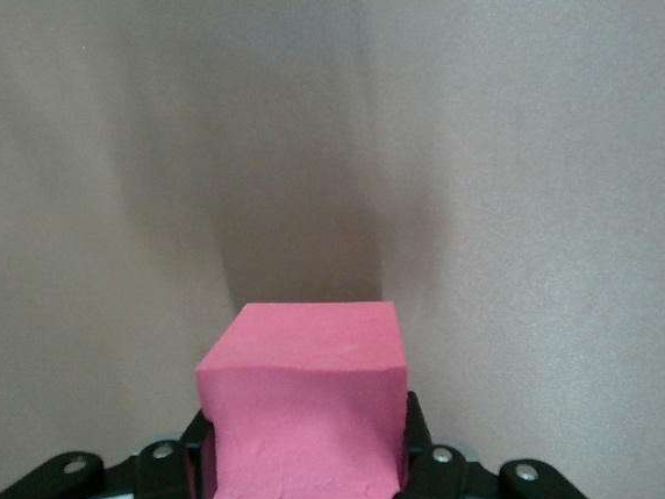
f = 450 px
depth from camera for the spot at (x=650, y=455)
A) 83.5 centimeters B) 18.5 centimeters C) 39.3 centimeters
B

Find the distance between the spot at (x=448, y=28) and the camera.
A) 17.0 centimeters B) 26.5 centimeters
A

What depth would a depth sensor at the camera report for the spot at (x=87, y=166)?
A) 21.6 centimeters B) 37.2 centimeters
A

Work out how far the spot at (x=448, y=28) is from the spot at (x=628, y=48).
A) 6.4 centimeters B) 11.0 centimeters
A

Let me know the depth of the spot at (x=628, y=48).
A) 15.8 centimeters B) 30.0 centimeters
A

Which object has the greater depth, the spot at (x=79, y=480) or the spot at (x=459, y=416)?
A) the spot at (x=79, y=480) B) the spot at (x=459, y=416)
B

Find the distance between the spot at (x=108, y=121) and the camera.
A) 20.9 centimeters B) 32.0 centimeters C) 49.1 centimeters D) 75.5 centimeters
A

